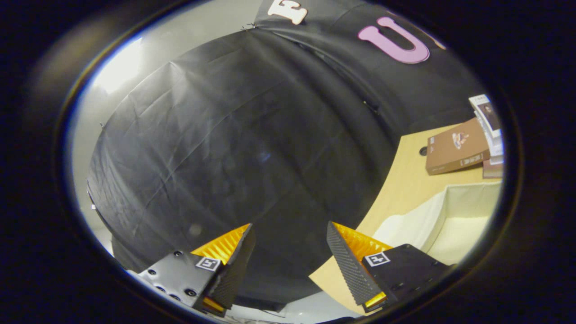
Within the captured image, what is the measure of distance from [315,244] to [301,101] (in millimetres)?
738

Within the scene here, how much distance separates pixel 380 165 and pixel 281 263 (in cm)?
74.2

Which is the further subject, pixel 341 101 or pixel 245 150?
pixel 341 101

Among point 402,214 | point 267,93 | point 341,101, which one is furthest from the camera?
point 341,101

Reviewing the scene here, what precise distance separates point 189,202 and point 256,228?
28.6 centimetres

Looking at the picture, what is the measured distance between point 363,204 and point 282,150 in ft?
1.603

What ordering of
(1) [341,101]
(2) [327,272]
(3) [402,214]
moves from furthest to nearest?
(1) [341,101]
(2) [327,272]
(3) [402,214]

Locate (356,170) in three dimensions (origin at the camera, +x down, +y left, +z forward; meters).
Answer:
(0.017, -0.308, 0.650)

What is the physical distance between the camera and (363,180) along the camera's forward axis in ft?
2.154

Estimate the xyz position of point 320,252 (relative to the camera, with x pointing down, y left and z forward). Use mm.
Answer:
(446, -134, 561)

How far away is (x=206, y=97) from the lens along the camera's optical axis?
501mm

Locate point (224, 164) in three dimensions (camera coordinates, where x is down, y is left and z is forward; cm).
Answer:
(-1.5, 24.6, 50.6)

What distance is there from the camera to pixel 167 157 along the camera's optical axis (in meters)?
0.439

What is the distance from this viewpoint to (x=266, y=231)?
52.0 cm

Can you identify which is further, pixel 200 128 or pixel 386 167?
pixel 386 167

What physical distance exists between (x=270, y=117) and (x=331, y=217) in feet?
1.812

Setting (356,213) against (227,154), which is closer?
(227,154)

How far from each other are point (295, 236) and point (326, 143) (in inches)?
18.32

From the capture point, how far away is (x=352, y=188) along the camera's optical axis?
0.635 meters

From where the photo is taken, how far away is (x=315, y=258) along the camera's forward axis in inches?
21.69

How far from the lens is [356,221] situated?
62.5cm

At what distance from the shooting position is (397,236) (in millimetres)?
306

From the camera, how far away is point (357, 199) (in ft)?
2.095
